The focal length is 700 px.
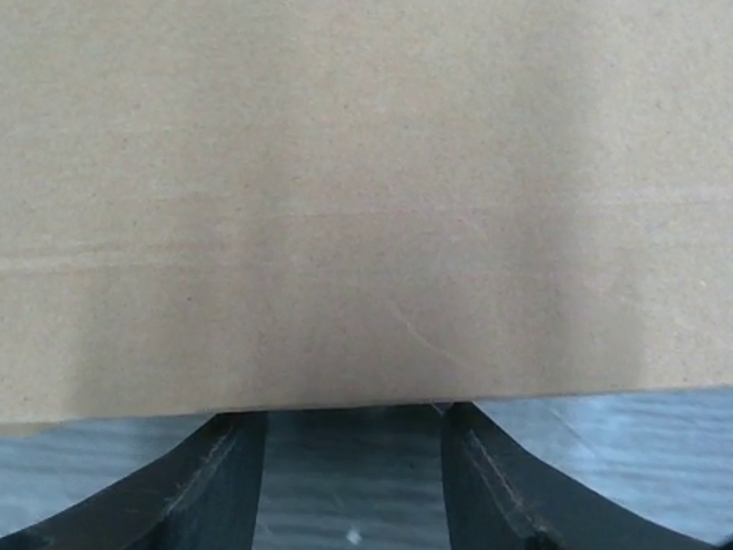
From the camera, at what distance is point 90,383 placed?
4.61 inches

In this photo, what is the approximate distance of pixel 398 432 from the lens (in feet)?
0.50

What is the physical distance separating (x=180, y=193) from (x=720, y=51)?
9.8cm

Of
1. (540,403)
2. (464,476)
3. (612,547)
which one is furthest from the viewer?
(540,403)

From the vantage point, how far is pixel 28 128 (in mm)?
123

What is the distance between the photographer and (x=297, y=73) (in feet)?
0.41

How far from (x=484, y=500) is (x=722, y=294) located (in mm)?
57

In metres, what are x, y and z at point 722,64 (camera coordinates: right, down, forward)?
(0.062, -0.037, 0.126)

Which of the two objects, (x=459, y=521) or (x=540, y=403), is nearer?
(x=459, y=521)

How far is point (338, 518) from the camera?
15.0 centimetres

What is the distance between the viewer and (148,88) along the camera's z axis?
0.408 ft

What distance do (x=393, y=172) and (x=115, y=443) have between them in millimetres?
85

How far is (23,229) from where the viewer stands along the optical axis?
121 millimetres

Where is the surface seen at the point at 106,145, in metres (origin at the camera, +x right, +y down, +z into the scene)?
(-0.045, -0.022, 0.123)

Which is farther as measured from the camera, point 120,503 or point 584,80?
point 584,80

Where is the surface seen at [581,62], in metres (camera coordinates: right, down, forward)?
(0.038, -0.037, 0.126)

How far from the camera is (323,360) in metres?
0.12

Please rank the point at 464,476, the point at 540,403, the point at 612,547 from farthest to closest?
the point at 540,403 > the point at 464,476 > the point at 612,547

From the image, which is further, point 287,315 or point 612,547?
point 287,315

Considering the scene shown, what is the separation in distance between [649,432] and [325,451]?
0.07 meters

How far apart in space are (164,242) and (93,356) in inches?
0.90

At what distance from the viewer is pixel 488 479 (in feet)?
0.32
